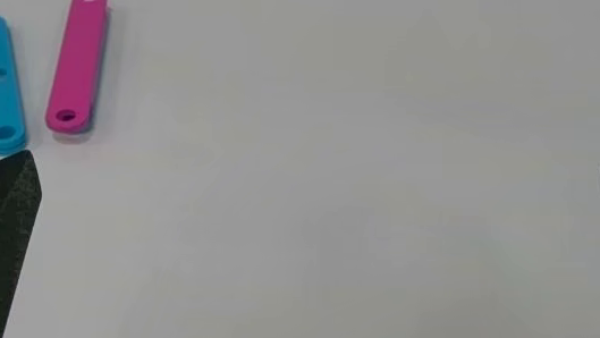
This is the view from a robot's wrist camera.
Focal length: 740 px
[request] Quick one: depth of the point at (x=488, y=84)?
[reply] 16.1 in
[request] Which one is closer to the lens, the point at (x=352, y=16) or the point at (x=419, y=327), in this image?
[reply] the point at (x=419, y=327)
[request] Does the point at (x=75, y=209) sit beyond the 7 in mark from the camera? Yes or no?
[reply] yes
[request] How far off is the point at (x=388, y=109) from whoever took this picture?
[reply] 15.1 in
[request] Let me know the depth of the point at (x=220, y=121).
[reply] 14.3 in
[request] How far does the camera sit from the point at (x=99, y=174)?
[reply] 12.9 in
